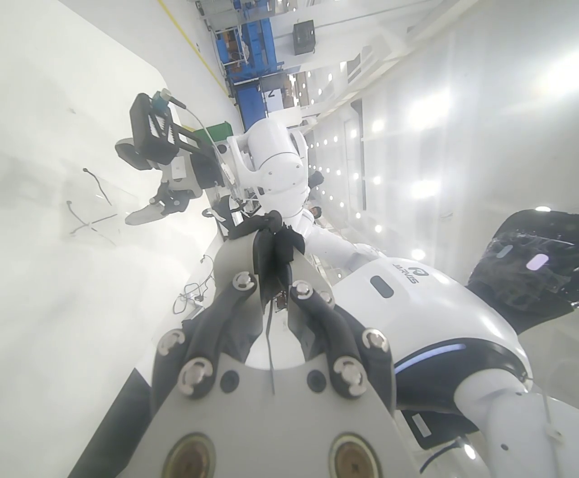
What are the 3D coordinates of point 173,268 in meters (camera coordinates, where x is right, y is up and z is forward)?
(-0.278, -0.082, 0.537)

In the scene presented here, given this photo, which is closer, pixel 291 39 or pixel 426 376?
pixel 426 376

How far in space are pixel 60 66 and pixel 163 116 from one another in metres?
0.290

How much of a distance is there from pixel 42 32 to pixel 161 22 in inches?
114.39

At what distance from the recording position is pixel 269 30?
13.726ft

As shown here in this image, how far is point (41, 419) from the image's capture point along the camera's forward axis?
226 mm

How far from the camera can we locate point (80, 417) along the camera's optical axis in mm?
261

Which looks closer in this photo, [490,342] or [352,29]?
[490,342]

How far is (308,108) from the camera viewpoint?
6012 mm

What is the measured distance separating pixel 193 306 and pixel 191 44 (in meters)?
4.041

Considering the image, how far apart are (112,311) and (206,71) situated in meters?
4.537

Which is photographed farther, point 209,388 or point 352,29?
point 352,29

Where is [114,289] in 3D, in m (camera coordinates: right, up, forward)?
(-0.286, -0.091, 0.352)

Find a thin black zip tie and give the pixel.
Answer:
[269,343]

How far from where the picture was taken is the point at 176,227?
587 millimetres

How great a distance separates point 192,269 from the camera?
0.628 m

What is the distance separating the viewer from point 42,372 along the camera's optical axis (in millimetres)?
236

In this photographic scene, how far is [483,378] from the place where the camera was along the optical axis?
0.302m
